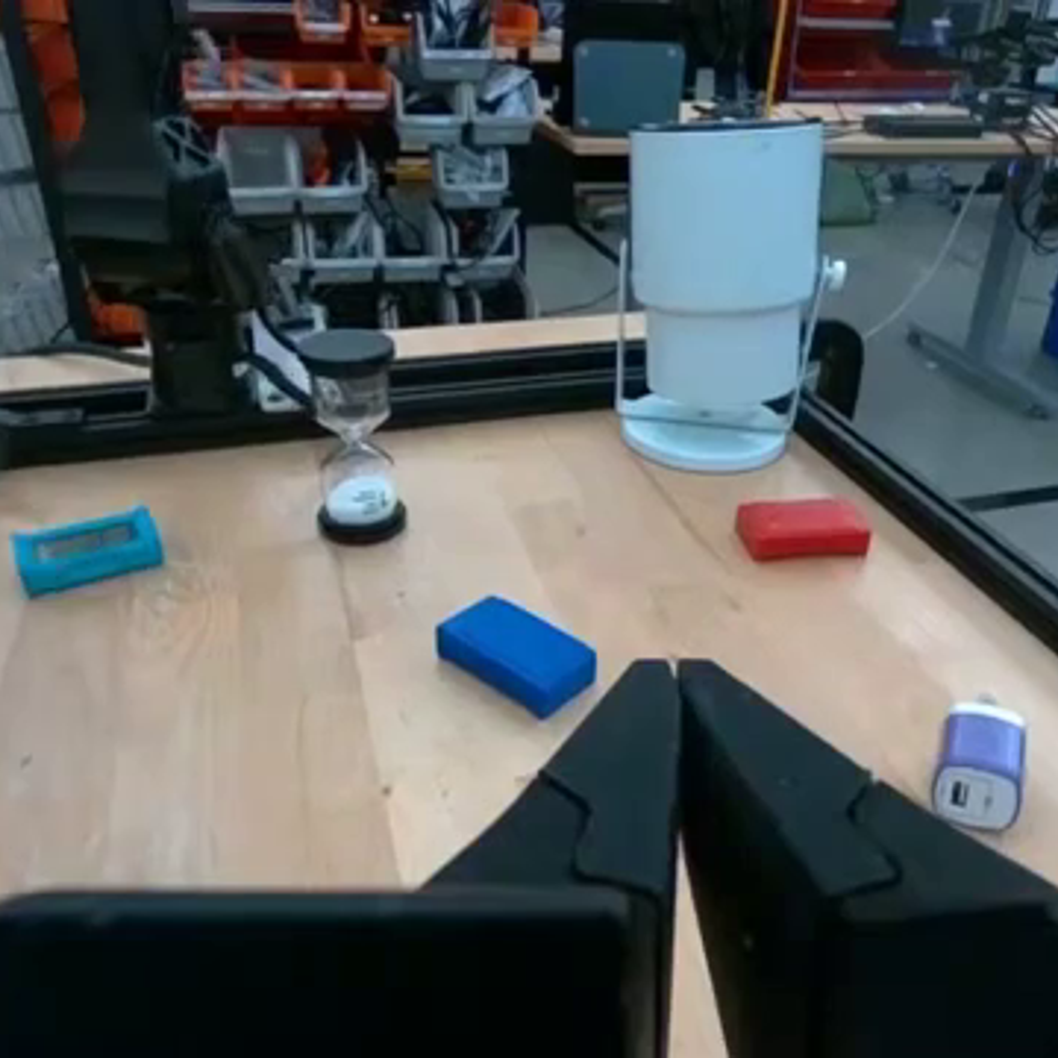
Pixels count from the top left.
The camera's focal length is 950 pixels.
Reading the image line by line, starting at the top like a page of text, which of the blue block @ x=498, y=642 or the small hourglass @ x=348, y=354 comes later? the blue block
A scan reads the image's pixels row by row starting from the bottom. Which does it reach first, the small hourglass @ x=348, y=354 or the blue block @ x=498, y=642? the blue block
